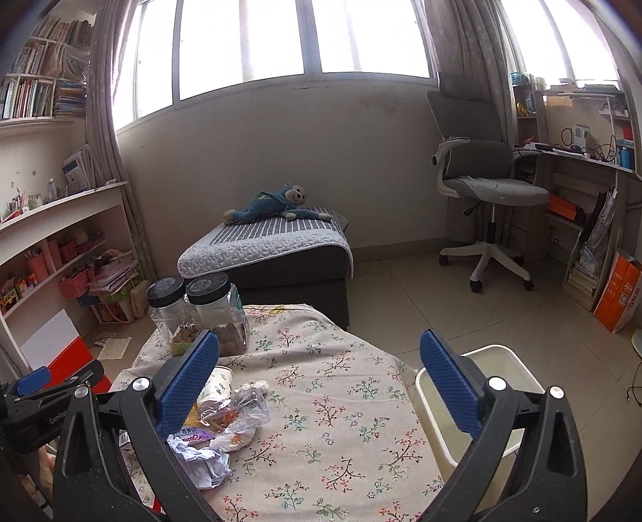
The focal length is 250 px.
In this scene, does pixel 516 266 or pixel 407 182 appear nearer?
pixel 516 266

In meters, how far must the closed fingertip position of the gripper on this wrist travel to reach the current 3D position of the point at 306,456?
0.275

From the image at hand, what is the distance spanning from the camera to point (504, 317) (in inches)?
31.67

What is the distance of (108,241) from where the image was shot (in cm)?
108.7

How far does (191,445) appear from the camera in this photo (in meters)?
0.232

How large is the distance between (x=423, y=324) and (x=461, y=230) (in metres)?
0.797

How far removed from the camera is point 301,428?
31.5 centimetres

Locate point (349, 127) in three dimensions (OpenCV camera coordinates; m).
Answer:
(0.147, -0.710, 1.158)

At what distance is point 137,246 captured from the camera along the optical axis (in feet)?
3.843

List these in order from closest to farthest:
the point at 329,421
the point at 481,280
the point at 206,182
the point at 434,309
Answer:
the point at 329,421, the point at 434,309, the point at 481,280, the point at 206,182

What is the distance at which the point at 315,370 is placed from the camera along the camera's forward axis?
0.429 meters

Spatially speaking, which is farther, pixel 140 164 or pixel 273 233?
pixel 140 164

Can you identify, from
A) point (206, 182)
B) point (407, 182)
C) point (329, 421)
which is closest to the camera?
point (329, 421)

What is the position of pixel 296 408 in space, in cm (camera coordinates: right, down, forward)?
(-4.0, 23.7, 35.2)

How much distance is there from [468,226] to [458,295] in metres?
0.566

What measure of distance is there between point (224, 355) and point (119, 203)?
1.194 m

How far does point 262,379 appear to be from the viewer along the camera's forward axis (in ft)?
1.361

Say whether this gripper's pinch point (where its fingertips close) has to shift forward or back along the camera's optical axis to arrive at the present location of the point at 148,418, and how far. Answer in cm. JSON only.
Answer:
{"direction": "back", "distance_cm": 8.0}

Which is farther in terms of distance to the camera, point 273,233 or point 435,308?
point 435,308

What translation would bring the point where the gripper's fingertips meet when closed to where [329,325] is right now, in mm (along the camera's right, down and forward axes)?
(19, 113, 453)

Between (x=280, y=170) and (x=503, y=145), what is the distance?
1.265 meters

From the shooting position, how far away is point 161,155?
108.5 centimetres

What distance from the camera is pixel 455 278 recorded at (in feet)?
3.715

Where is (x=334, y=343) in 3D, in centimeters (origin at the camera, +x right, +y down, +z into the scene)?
(2.7, 16.6, 49.1)

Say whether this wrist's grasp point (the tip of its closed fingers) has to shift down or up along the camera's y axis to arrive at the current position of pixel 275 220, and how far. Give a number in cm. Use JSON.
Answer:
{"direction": "up", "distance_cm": 20.1}

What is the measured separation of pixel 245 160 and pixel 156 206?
602mm

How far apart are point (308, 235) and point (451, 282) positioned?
79.0 centimetres
